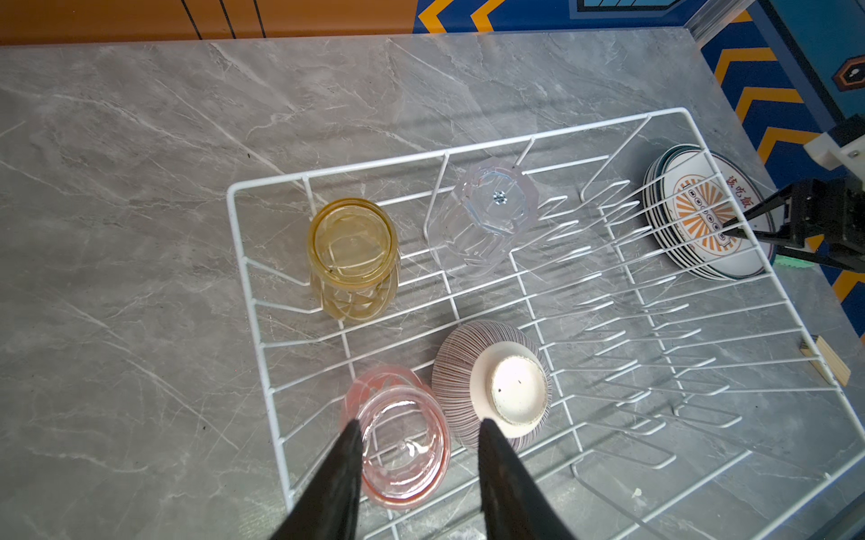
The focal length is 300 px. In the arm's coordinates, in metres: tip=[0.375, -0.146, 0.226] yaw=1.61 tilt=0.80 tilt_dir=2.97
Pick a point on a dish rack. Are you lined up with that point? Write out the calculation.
Dish rack: at (692, 409)
Going straight down, the gripper lands at: (385, 405)
Error right in the image ≈ 0.380 m
Error up in the image ≈ -0.027 m
Image right, in the arm's axes = (cos(yaw), sin(yaw)) = (cos(1.61), sin(1.61)) = (-0.039, 0.999)
Image up, in the arm's axes = (-sin(yaw), cos(yaw)) = (-0.999, -0.039)
Move = error right × image right + error up × image up = 0.380 × (-0.039, 0.999) + (-0.027) × (-0.999, -0.039) = (0.012, 0.381) m
Target = tip + move = (0.375, -0.146) + (0.012, 0.381) = (0.387, 0.235) m
Length of the move = √(0.012² + 0.381²) = 0.381 m
Lined up (within 0.02 m)? 0.381 ≥ 0.02, so no
